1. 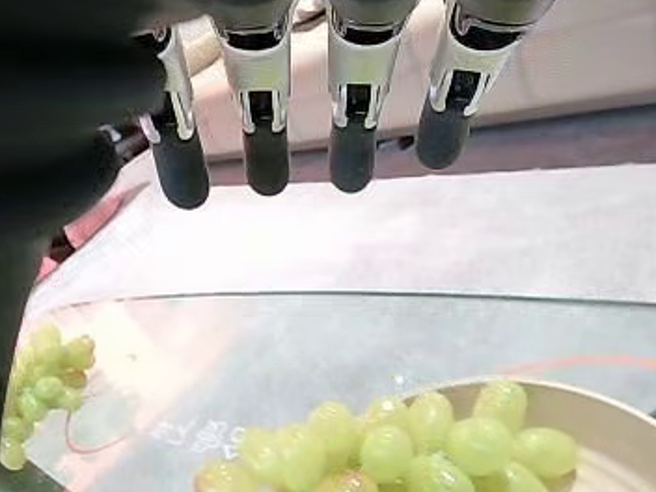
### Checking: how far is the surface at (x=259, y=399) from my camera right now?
The depth is 18 in.

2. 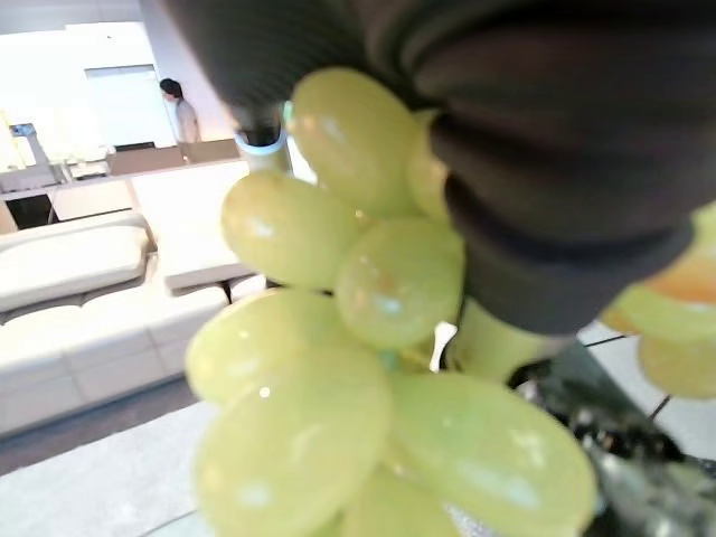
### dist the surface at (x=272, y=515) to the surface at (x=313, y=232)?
My estimate is 2 in.

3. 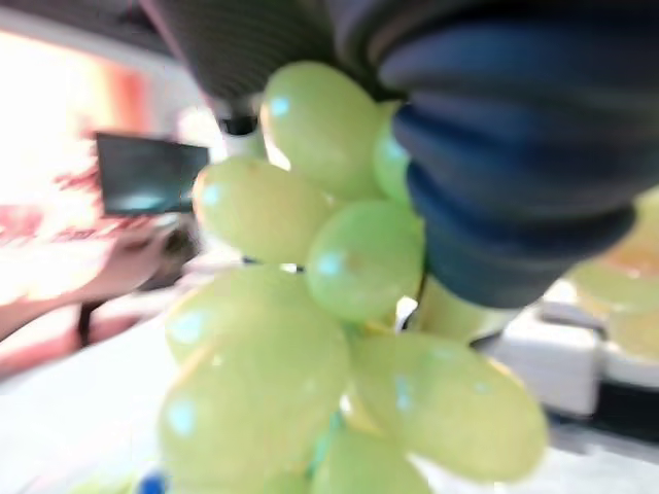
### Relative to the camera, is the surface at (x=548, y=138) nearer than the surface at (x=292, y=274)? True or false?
true

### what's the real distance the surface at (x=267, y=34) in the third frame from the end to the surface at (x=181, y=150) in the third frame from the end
Somewhere around 2 in.

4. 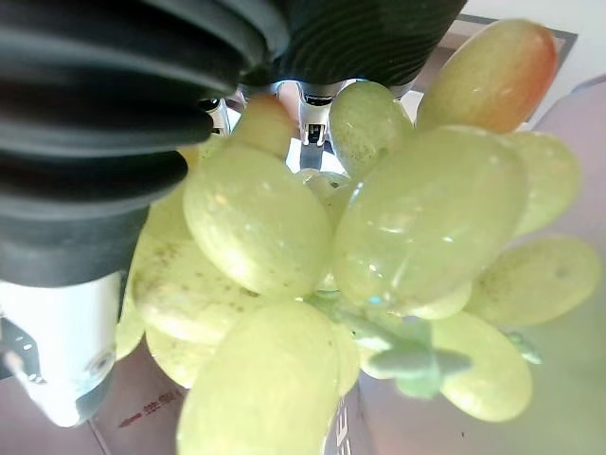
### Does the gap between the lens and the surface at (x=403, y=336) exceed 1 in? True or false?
true

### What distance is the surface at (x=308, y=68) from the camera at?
The depth is 3 in.

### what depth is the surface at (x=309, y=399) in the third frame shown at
About 3 in from the camera.

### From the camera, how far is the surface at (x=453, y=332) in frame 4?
It's about 3 in away.

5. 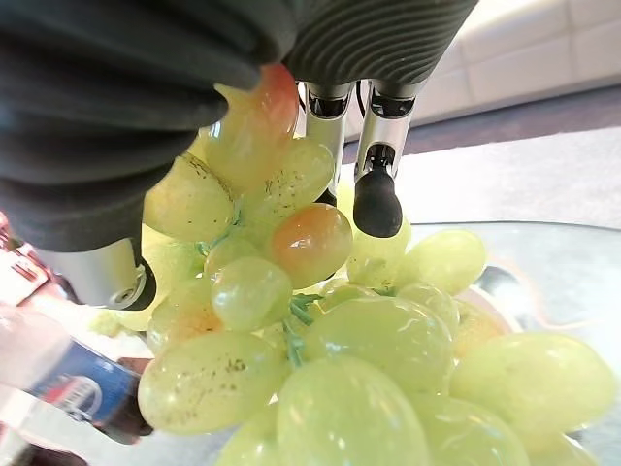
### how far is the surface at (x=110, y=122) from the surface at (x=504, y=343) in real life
They're about 4 in apart.

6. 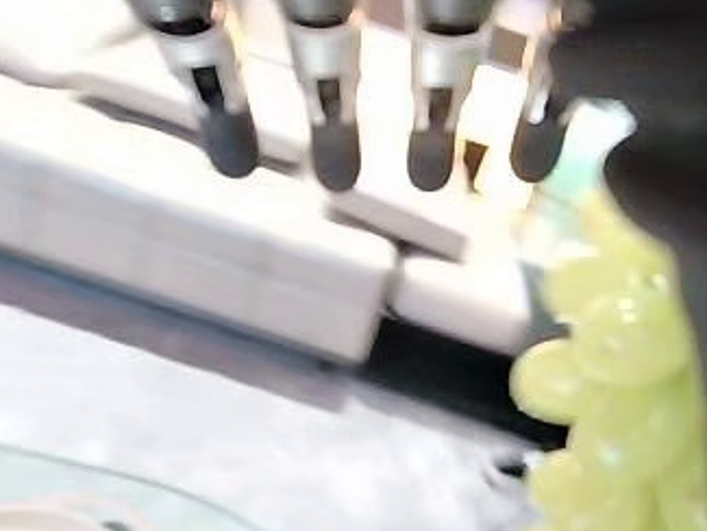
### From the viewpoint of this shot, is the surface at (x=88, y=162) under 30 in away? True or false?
false

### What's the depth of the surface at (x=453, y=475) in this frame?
It's 58 in away.

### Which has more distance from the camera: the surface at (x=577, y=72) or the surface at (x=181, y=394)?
The surface at (x=181, y=394) is the more distant one.

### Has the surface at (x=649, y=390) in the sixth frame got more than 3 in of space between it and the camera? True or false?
true

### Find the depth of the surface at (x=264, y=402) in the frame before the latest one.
Maybe 3 in.

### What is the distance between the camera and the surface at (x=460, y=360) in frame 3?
It's roughly 3 in from the lens.

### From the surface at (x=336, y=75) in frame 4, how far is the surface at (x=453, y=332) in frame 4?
I get 3 in.

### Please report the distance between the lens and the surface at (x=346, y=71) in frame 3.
Around 3 in.

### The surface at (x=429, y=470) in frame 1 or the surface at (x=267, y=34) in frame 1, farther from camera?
It would be the surface at (x=429, y=470) in frame 1.

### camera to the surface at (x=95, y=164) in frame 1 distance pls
Approximately 3 in.

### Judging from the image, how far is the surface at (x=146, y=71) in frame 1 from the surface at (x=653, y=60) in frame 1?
Looks like 49 in.

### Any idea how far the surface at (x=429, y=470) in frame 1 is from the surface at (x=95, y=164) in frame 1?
I get 6 in.

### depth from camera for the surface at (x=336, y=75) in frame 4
Close to 3 in.

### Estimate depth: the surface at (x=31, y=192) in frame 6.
62 in or so.

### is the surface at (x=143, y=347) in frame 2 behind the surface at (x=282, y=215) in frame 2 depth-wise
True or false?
true

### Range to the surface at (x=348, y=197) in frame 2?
Around 3 in.

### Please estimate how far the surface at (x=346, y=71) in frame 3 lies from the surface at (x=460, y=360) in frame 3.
It's about 3 in.

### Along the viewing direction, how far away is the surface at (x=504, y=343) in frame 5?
About 3 in from the camera.

